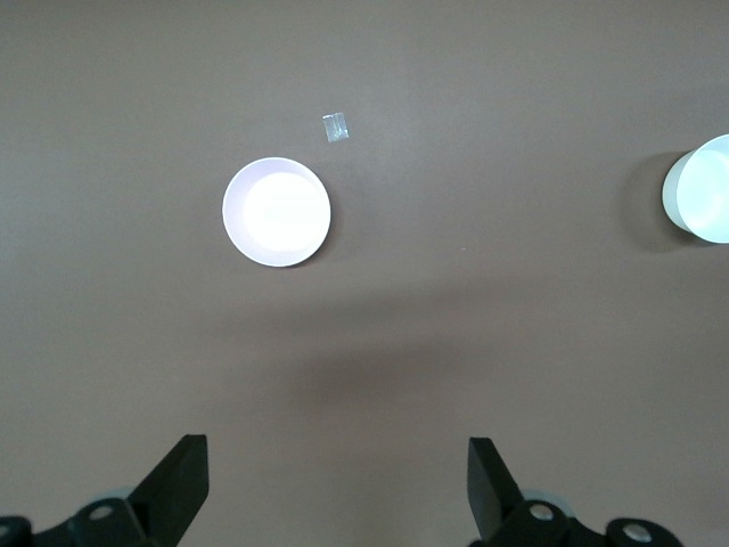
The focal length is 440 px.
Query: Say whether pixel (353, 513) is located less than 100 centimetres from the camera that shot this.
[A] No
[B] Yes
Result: [B]
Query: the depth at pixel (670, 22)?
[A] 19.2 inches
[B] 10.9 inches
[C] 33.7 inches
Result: [A]
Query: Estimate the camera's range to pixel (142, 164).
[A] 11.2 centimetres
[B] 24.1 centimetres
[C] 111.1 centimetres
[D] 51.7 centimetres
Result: [D]
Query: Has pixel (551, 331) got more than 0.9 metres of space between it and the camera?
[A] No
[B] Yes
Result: [A]
